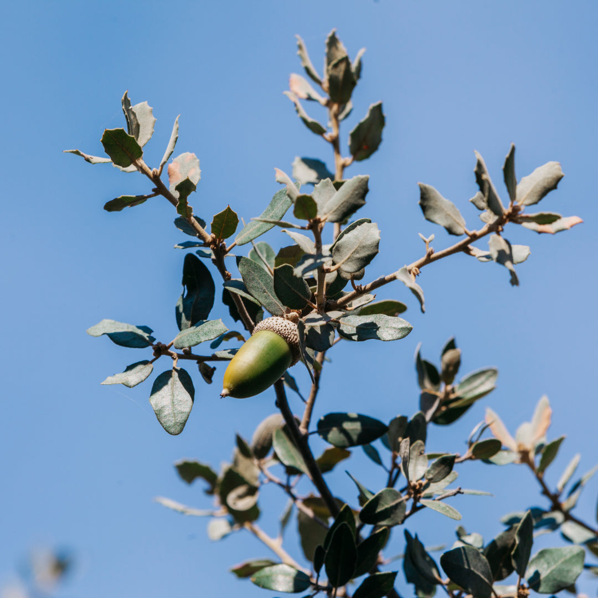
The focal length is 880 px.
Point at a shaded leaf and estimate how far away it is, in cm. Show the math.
Pixel: (350, 429)
Opposite edges: (318, 428), (386, 430)
Size in pixels = √((386 − 318)² + (430 − 428)²) = 68 px
Real size ≈ 2.5 cm
Depth = focal length × real size / size in pixels = 880 × 2.5 / 68 = 32.4 cm
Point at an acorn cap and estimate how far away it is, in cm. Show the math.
Pixel: (283, 333)
Opposite edges: (266, 319), (300, 350)
Size in pixels = √((300 − 266)² + (350 − 319)²) = 46 px
Real size ≈ 1.4 cm
Depth = focal length × real size / size in pixels = 880 × 1.4 / 46 = 26.8 cm
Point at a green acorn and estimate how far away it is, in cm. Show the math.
Pixel: (262, 358)
Opposite edges: (228, 396), (294, 323)
Size in pixels = √((294 − 228)² + (396 − 323)²) = 98 px
Real size ≈ 2.9 cm
Depth = focal length × real size / size in pixels = 880 × 2.9 / 98 = 26.0 cm
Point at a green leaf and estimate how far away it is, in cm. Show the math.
Pixel: (195, 293)
Opposite edges: (191, 326), (199, 258)
Size in pixels = √((199 − 191)² + (326 − 258)²) = 68 px
Real size ≈ 2.3 cm
Depth = focal length × real size / size in pixels = 880 × 2.3 / 68 = 29.8 cm
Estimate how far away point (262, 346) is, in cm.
26.0
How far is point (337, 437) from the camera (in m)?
0.321
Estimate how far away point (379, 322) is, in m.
0.263
